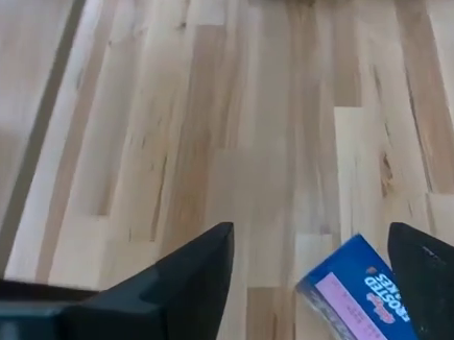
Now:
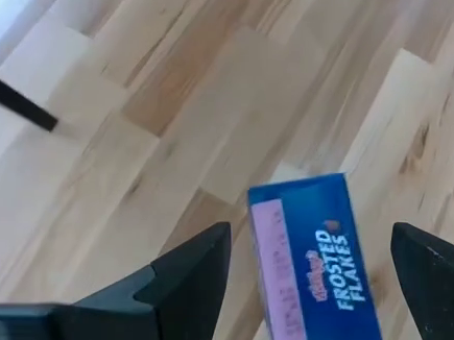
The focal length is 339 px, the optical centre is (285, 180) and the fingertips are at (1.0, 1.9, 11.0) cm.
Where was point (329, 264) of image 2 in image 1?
[383, 296]
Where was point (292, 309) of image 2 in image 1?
[378, 338]
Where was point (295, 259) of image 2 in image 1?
[361, 304]
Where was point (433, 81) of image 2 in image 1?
[370, 118]
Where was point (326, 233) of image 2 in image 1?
[371, 277]
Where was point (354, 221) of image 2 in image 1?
[382, 260]
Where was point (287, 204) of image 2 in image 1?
[337, 273]
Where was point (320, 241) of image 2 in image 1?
[370, 285]
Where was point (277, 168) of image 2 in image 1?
[296, 241]
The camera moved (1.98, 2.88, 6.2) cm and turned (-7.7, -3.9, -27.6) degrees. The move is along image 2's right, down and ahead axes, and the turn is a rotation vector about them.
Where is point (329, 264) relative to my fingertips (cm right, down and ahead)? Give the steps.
Match in image 1: (383, 296)
Lens distortion: small, but there's too little parallax to triangulate reliably
Depth: about 13.1 cm
Right of the camera = (x - centre x) * depth / focal length = (329 - 285) * 13.1 / 339 = 1.7 cm
Down from the camera = (y - centre y) * depth / focal length = (264 - 180) * 13.1 / 339 = 3.2 cm
Offset = (right, down, depth) - fingertips = (1.7, 3.2, 13.1) - (1.0, 1.9, 11.0) = (0.7, 1.3, 2.1) cm
Between the fingers? no
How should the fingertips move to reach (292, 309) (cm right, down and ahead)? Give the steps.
Match in image 1: (378, 338)
Lens distortion: small
Corrected for the turn = (378, 338) rotated by (7.7, 3.9, 27.6) degrees = (326, 317)
Shift in x = 326 - 292 = 34 px
Pixels from centre = 326 - 285 = 41 px
Depth = (focal length * move right - pixels from centre * move ahead) / shift = (339 * 1.98 - 41 * 6.2) / 34 = (671.22 - 254.2) / 34 = 417.02 / 34 = 12.3 cm
Right of the camera = (x - centre x) * depth / focal length = (292 - 285) * 12.3 / 339 = 0.3 cm
Down from the camera = (y - centre y) * depth / focal length = (309 - 180) * 12.3 / 339 = 4.7 cm
Offset = (right, down, depth) - fingertips = (0.3, 4.7, 12.3) - (1.0, 1.9, 11.0) = (-0.7, 2.8, 1.3) cm
Between the fingers? no
